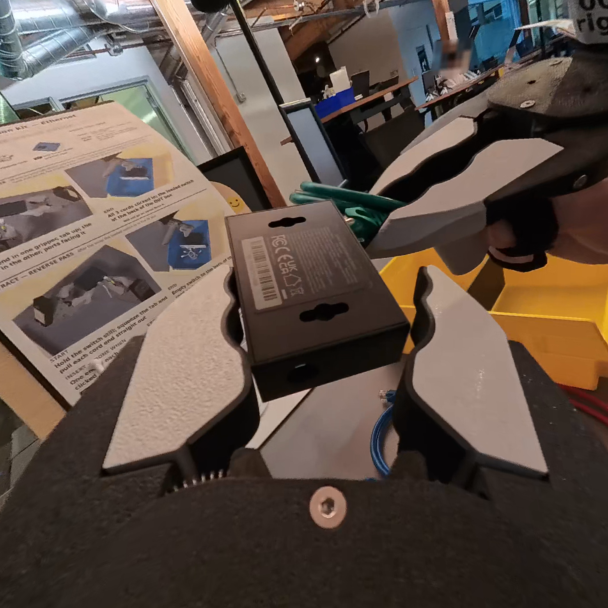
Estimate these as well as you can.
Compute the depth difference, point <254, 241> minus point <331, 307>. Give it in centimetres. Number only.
2.4
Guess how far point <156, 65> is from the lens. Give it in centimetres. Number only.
362.8
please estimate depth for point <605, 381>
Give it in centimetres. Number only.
29.8
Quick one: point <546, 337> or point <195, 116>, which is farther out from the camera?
point <195, 116>
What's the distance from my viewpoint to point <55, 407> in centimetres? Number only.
34.8
